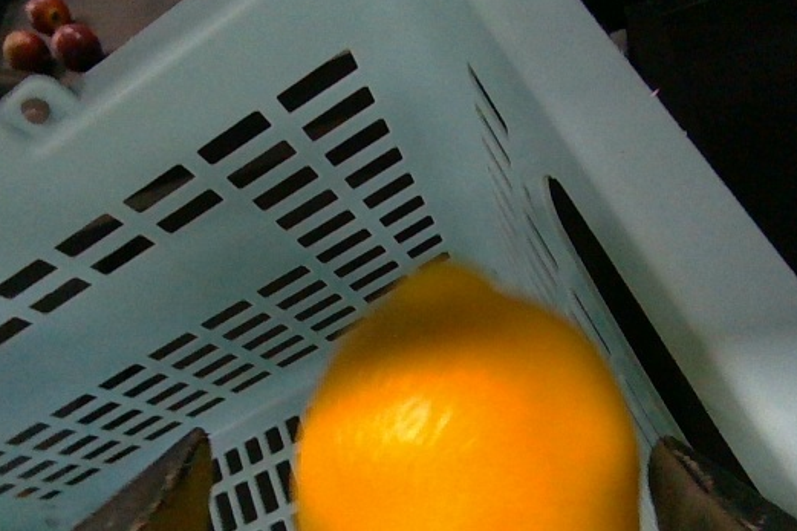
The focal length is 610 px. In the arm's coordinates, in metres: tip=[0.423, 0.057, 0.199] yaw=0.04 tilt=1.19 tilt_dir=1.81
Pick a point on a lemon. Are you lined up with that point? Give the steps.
Lemon: pixel (464, 479)
Spot straight below the gripper: (427, 454)
Error right in the picture ≈ 0.006 m
Error up in the picture ≈ -0.006 m
Picture right, in the arm's axes = (cos(yaw), sin(yaw)) = (cos(0.04), sin(0.04)) = (0.999, 0.040)
Picture up, in the arm's axes = (-sin(yaw), cos(yaw)) = (-0.040, 0.999)
Move = error right × picture right + error up × picture up = 0.006 × (0.999, 0.040) + (-0.006) × (-0.040, 0.999) = (0.006, -0.006) m
New position = tip + move = (0.423, 0.057) + (0.006, -0.006) = (0.429, 0.051) m
Length of the move = √(0.006² + (-0.006)²) = 0.008 m
Lined up (within 0.02 m)? 0.008 < 0.02, so yes
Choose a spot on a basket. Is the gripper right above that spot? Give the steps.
Basket: pixel (120, 141)
Spot straight below the gripper: (427, 454)
Error right in the picture ≈ -0.087 m
Error up in the picture ≈ 0.105 m
Picture right, in the arm's axes = (cos(yaw), sin(yaw)) = (cos(0.04), sin(0.04)) = (0.999, 0.040)
Picture up, in the arm's axes = (-sin(yaw), cos(yaw)) = (-0.040, 0.999)
Move = error right × picture right + error up × picture up = -0.087 × (0.999, 0.040) + 0.105 × (-0.040, 0.999) = (-0.091, 0.101) m
New position = tip + move = (0.423, 0.057) + (-0.091, 0.101) = (0.332, 0.158) m
Length of the move = √((-0.091)² + 0.101²) = 0.136 m
Lined up (within 0.02 m)? 0.136 ≥ 0.02, so no
